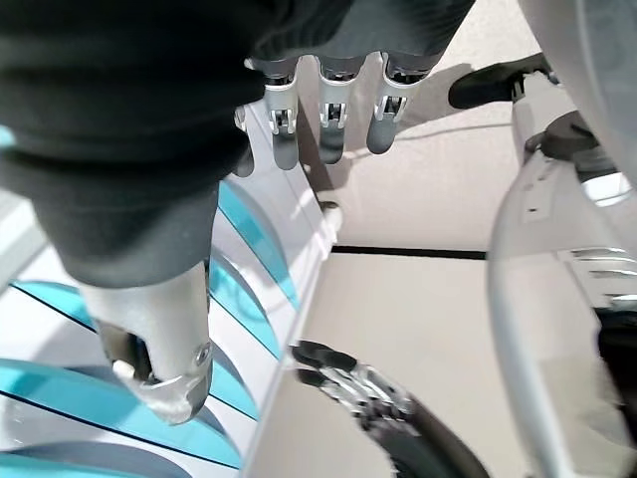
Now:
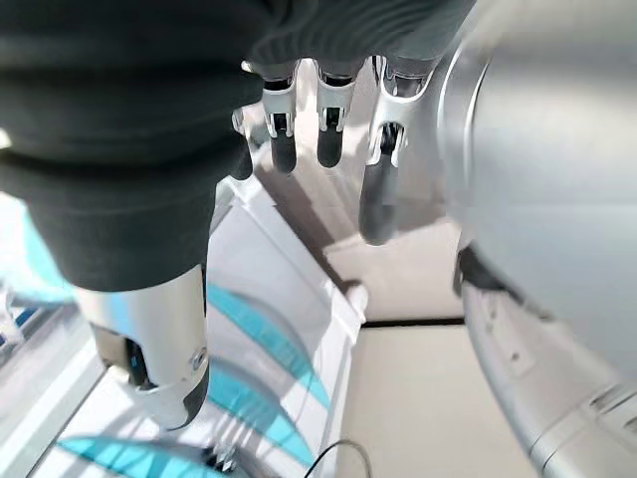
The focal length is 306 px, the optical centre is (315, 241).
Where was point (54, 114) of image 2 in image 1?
on the gripper
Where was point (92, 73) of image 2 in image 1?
on the gripper
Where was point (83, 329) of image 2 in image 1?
hidden
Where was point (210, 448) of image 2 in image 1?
hidden
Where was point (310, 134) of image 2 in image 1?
hidden
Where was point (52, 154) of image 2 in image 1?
on the gripper
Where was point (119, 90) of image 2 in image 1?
on the gripper
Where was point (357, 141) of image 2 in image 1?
hidden
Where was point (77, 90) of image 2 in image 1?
on the gripper
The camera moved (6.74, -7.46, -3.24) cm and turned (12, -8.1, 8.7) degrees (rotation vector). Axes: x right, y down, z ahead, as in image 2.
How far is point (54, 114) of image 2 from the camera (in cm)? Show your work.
In image 1: it moves with the camera, so can't triangulate
Depth by eye ≈ 4.3 cm
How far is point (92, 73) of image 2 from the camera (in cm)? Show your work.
In image 1: it moves with the camera, so can't triangulate
Depth by eye ≈ 4.2 cm
